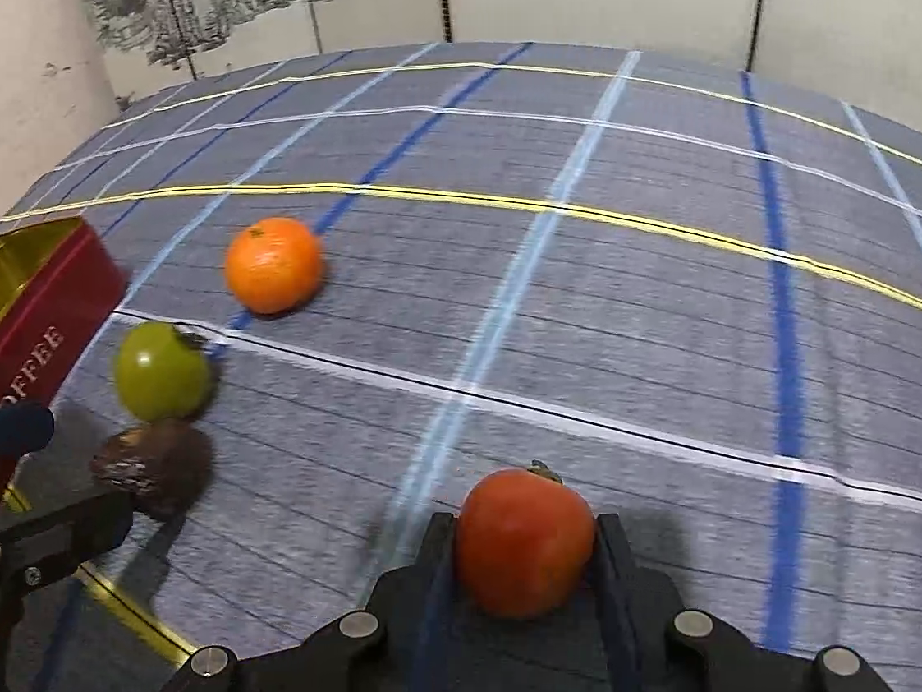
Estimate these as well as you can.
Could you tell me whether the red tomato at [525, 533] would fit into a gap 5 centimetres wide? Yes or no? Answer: yes
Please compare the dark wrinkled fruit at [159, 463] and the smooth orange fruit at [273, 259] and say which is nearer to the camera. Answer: the dark wrinkled fruit
